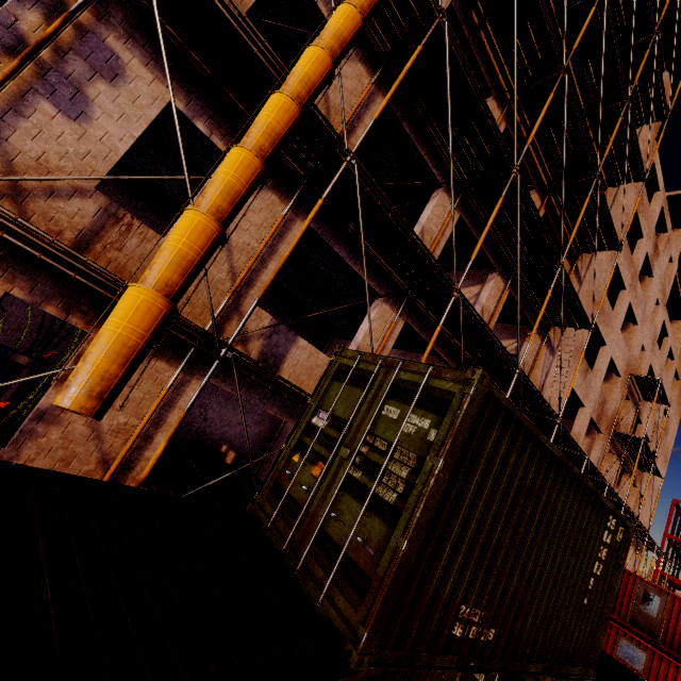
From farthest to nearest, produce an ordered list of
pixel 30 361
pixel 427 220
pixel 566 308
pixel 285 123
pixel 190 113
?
pixel 566 308, pixel 427 220, pixel 190 113, pixel 30 361, pixel 285 123

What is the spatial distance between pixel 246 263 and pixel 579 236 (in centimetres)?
1503

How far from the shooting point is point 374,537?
3.12 meters

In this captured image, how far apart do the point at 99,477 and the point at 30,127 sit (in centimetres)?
548

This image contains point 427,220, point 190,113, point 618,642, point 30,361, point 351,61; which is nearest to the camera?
point 30,361

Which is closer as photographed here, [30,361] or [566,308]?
[30,361]

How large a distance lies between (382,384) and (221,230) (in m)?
2.51

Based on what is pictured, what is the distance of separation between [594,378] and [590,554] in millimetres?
17327

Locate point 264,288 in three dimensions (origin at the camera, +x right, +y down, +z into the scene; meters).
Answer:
(-1.19, -0.81, 5.33)

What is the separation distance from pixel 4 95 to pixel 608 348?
2563 cm

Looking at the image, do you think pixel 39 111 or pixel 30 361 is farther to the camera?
pixel 30 361

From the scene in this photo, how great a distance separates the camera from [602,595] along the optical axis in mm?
5680

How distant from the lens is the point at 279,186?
23.4 feet

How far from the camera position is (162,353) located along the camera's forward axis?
6176mm

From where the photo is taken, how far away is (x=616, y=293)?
21984 millimetres

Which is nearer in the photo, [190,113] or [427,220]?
[190,113]

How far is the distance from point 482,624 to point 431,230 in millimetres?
8996

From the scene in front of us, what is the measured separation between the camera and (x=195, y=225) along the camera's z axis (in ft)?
11.3

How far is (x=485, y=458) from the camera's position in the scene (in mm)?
3377

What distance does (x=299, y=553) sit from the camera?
3621 mm

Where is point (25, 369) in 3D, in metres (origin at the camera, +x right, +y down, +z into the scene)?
(-5.18, 0.48, 5.59)

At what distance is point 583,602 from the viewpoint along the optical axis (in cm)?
524

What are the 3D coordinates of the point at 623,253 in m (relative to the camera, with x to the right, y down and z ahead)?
(16.31, -5.01, 19.66)
